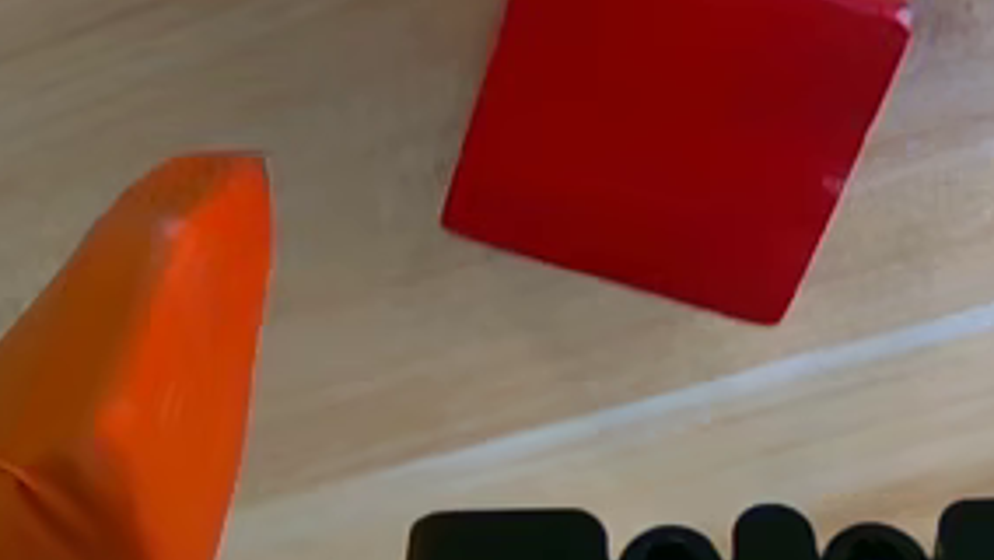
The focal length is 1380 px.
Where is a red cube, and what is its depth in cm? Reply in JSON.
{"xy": [705, 33], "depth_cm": 13.9}
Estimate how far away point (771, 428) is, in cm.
20.9
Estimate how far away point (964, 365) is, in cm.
20.3
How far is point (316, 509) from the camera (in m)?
0.218
